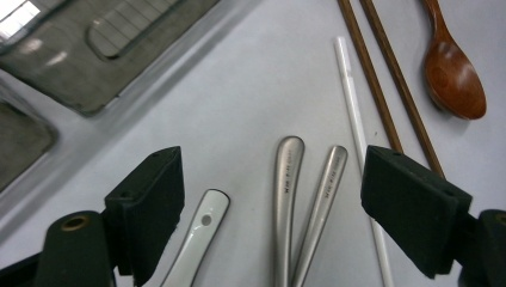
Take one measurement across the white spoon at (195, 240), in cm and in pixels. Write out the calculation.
Real span ≈ 1.5 cm
Edges: (185, 235), (207, 246)
Span in pixels = √((207 − 185)² + (246 − 235)²) = 25 px
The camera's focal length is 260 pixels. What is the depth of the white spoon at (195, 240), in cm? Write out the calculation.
Distance from the camera = focal length × real span ÷ span in pixels = 260 × 1.5 ÷ 25 = 15.6 cm
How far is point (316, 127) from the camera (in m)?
0.19
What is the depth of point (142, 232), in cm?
6.7
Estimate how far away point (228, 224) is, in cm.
16.5
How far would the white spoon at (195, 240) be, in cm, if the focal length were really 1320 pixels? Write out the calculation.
Distance from the camera = focal length × real span ÷ span in pixels = 1320 × 1.5 ÷ 25 = 79.2 cm
